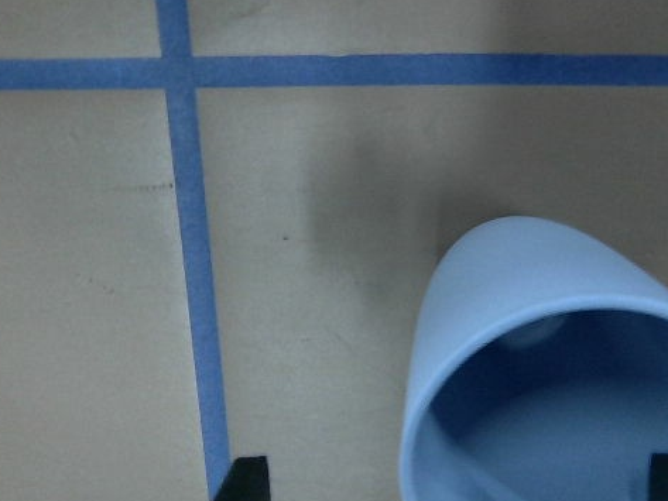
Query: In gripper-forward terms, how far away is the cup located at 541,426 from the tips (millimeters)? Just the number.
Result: 39
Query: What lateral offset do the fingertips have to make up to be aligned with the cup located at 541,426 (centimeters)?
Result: 2.7 right
